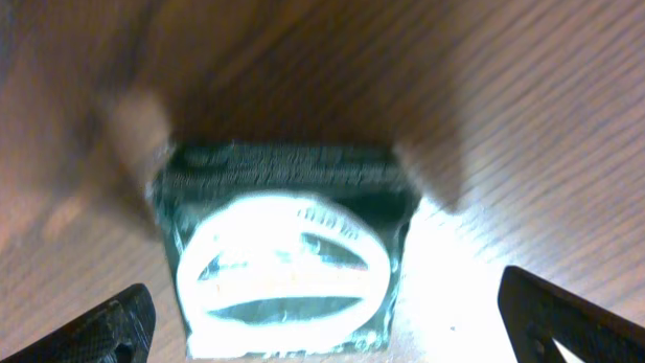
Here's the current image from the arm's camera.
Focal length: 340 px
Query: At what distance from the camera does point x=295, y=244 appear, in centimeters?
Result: Around 8.8 cm.
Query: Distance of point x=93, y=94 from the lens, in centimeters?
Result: I'd estimate 8.7 cm.
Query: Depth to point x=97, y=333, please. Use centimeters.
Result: 6.8 cm from the camera.
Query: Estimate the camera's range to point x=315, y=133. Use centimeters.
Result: It's about 9.6 cm away.
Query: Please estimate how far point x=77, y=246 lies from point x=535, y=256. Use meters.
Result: It comes to 0.157 m.
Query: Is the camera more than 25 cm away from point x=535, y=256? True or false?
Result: False.
